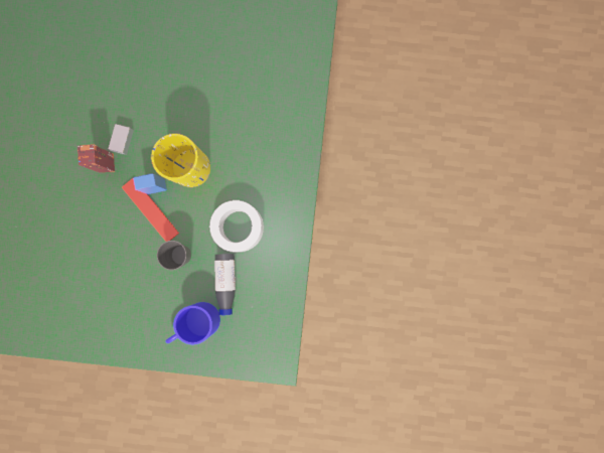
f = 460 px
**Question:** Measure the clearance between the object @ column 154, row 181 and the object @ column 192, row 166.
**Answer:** 2.0 cm

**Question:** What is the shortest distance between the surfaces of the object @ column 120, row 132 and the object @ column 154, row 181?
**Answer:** 8.0 cm

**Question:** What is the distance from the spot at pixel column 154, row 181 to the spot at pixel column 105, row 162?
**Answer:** 13.3 cm

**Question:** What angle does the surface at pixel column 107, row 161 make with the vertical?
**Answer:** 0 degrees

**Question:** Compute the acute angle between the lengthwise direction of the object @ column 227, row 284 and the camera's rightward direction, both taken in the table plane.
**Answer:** 89 degrees

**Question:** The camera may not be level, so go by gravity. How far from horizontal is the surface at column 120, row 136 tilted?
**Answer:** 1 degree

